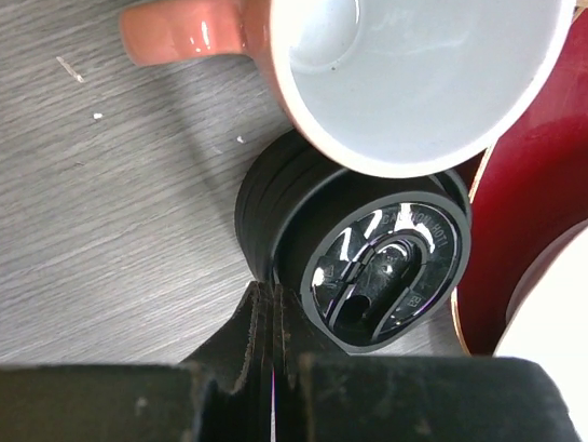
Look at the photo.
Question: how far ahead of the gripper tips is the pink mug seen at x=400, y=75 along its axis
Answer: 4.5 cm.

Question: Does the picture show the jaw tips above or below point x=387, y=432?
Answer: Above.

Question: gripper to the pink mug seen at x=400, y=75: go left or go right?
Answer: Right.

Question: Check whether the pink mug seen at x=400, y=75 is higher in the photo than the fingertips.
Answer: Yes.

